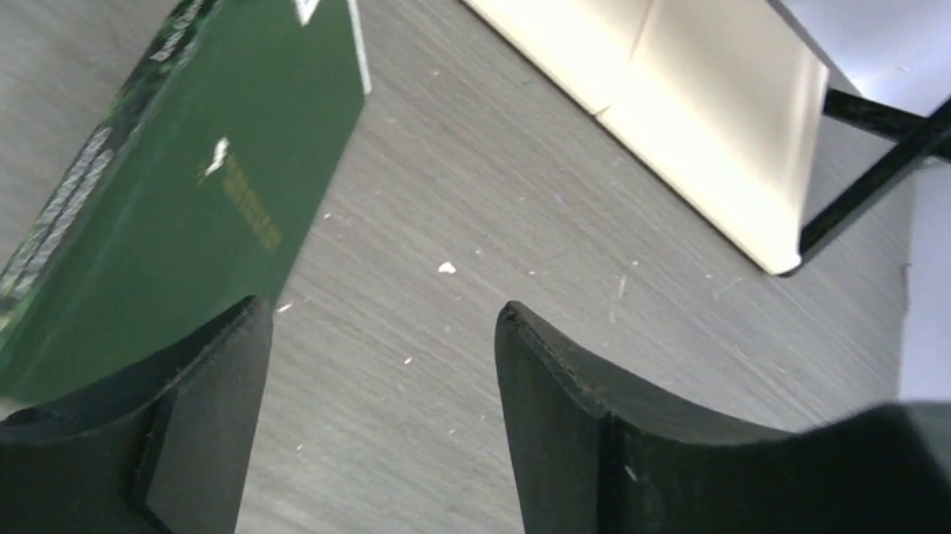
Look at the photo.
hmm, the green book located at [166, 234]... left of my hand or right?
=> I'm going with left.
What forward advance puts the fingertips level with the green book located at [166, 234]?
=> About 33 mm along the axis.
